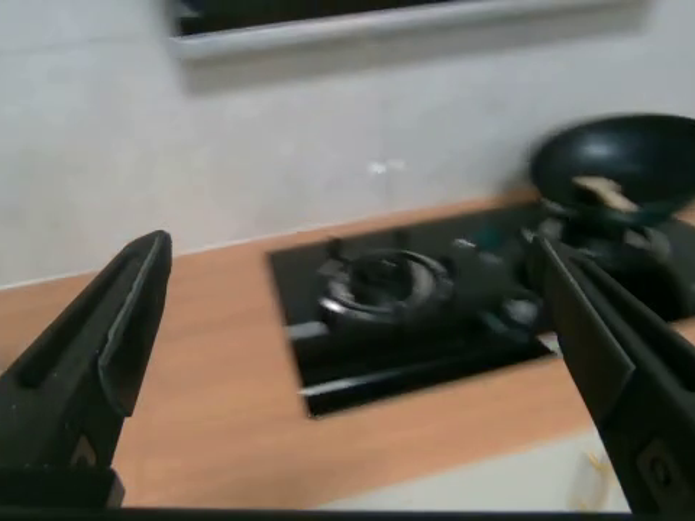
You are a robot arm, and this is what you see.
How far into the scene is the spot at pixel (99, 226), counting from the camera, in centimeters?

84.6 cm

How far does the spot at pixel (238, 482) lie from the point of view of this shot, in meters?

0.472 m

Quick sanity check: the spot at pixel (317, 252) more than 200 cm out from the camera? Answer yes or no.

no

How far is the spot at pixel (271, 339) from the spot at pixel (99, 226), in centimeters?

43.8 cm

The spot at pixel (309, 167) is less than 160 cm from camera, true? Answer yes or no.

yes

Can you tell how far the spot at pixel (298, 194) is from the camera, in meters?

0.928 m

